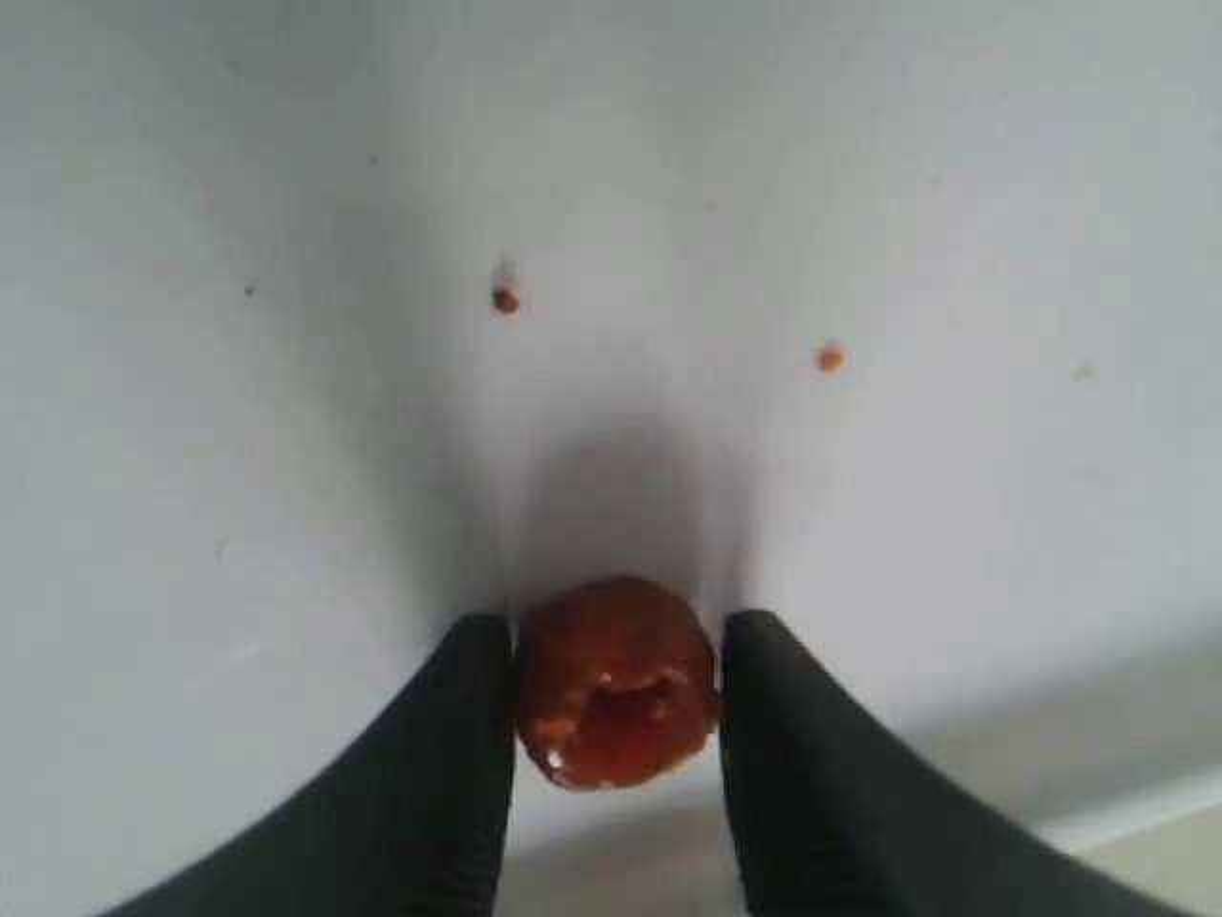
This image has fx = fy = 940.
1. need width of the reddish-brown date at (617,696)
In millimetres, please.
Maybe 23mm.
